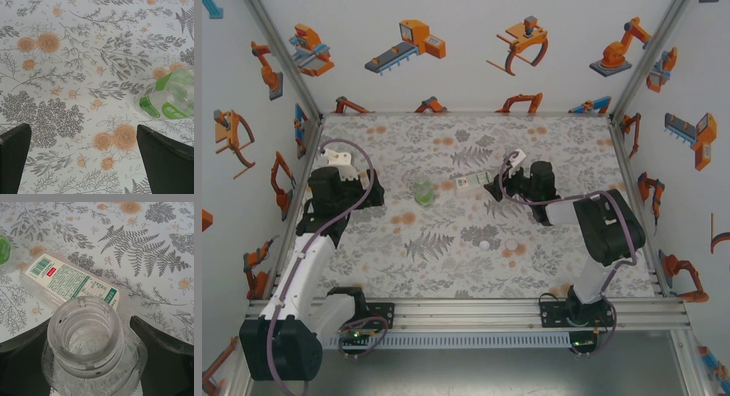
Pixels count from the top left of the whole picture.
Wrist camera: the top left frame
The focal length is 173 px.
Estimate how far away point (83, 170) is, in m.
0.290
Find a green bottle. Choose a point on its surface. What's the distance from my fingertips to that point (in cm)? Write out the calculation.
Where the fingertips would meet: pixel (82, 127), depth ≈ 14.9 cm
Green bottle: pixel (175, 97), depth ≈ 21.4 cm
Forward = object depth − fingertip depth = 21.4 − 14.9 = 6.5 cm
Right of the fingertips ≈ 11.7 cm
Down from the fingertips ≈ -3.0 cm
Straight-line distance = √(forward² + right² + down²) = √(6.5² + 11.7² + (-3.0)²) = 13.7 cm
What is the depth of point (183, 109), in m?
0.219
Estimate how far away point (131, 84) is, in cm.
32.6
